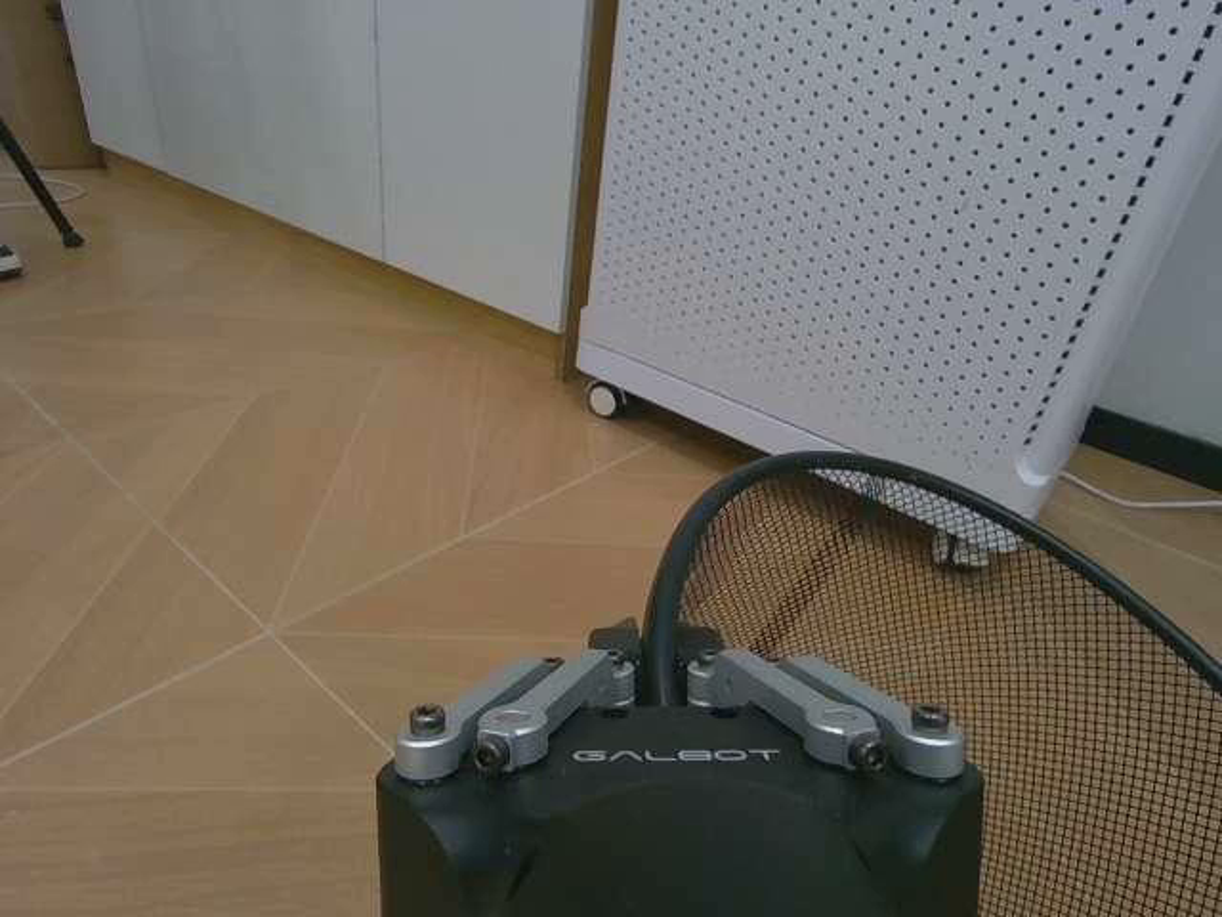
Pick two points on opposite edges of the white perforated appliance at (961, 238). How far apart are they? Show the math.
True size: about 54.3 cm
Opposite edges: (602, 195), (1156, 262)
Size in pixels = sqrt((1156 - 602)^2 + (262 - 195)^2) = 558 px
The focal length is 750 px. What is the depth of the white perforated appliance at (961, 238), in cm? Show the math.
Distance from the camera = focal length * true size / size in pixels = 750 * 54.3 / 558 = 73.0 cm
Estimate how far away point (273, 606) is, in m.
0.621
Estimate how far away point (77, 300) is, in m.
1.153
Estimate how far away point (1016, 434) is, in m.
0.667
